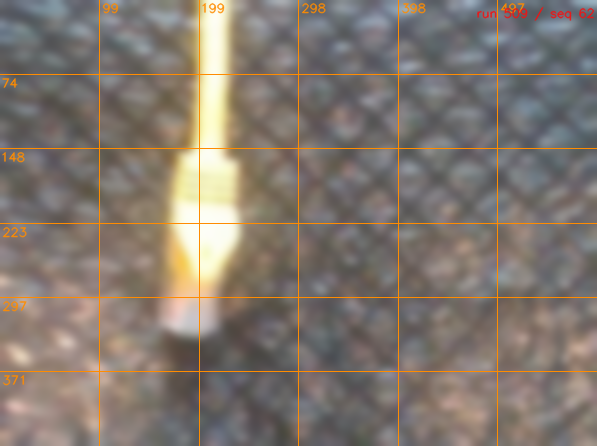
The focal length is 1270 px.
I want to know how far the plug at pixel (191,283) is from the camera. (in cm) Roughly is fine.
26 centimetres

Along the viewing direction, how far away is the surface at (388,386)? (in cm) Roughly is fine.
27 centimetres

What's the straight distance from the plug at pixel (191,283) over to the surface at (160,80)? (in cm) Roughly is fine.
4 centimetres

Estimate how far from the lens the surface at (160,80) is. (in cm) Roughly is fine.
27 centimetres

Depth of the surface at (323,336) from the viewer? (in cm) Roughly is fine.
27 centimetres

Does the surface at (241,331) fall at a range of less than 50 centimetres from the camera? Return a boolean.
true

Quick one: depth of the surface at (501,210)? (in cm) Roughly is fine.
27 centimetres

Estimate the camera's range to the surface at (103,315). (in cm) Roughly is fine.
27 centimetres

